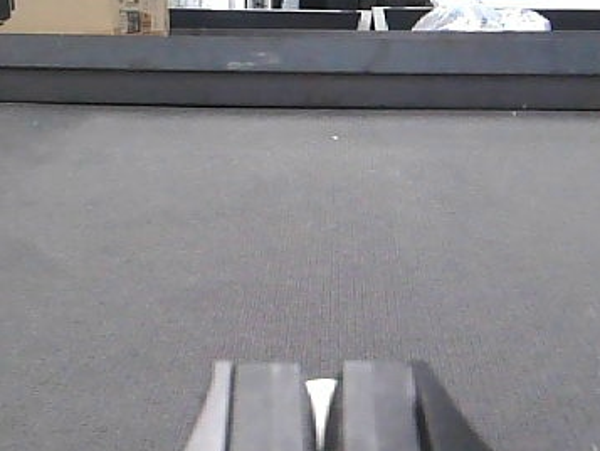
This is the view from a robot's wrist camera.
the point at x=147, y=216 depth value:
24.2 in.
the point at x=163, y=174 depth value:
27.5 in.
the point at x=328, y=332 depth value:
18.1 in.
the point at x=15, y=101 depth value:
36.1 in.
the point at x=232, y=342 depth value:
17.7 in.
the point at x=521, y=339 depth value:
17.6 in.
